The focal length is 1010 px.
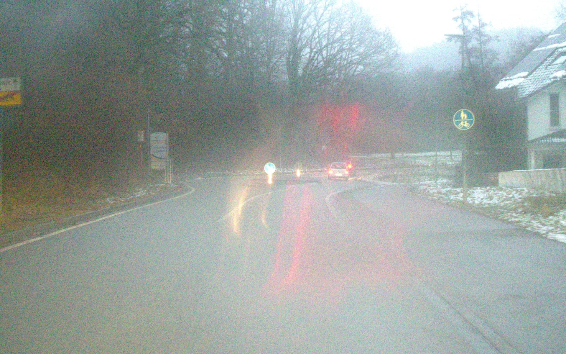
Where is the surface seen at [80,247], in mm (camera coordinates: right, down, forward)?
(-3439, 1268, 17299)

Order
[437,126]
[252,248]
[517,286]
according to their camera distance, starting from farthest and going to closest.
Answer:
[437,126]
[252,248]
[517,286]

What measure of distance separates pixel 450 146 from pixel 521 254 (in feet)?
44.1

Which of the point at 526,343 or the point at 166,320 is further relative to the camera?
the point at 166,320

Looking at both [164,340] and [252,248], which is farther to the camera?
[252,248]

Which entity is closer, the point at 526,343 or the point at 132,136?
the point at 526,343

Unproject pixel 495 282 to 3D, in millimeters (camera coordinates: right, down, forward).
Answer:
(2692, 1356, 12684)

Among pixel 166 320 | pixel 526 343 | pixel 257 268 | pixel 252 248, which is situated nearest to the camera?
pixel 526 343

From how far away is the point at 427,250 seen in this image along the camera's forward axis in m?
17.0

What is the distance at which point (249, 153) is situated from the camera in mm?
54745

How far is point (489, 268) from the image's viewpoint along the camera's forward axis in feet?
46.8

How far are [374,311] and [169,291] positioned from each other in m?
2.56

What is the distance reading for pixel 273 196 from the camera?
54777mm

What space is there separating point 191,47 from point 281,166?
800cm

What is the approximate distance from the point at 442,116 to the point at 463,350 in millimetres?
21388

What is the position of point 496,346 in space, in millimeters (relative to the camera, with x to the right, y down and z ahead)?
(1816, 1447, 8520)

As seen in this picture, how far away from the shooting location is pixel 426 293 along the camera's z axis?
1168 cm

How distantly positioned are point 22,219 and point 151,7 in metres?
32.8

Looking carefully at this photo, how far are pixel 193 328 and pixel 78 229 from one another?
12.8 metres

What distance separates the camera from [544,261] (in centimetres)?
1499

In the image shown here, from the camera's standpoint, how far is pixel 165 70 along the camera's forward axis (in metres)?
53.5

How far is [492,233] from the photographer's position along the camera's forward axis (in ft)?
65.1

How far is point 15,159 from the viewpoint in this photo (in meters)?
26.0
